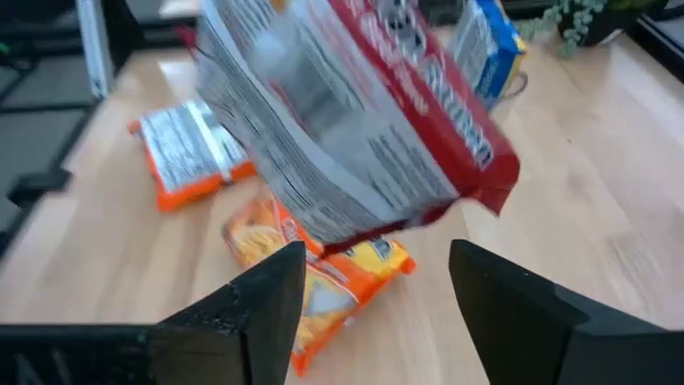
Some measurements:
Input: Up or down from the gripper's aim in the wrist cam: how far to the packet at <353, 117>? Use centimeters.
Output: 4 centimetres up
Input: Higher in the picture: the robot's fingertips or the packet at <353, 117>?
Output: the packet at <353, 117>
